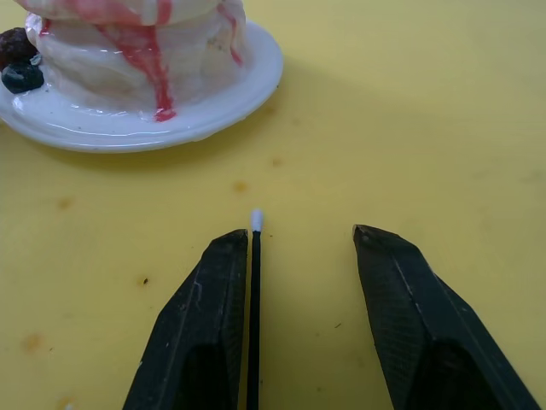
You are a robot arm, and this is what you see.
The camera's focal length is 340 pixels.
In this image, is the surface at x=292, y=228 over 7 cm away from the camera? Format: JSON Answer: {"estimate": true}
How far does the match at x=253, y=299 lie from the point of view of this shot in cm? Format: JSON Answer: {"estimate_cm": 9.2}
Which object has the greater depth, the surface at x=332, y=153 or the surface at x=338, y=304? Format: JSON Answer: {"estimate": "surface at x=332, y=153"}
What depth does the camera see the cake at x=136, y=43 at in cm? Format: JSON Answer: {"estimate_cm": 10.6}
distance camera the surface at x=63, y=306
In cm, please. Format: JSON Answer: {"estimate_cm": 9.0}
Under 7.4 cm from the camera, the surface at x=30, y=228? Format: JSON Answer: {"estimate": false}
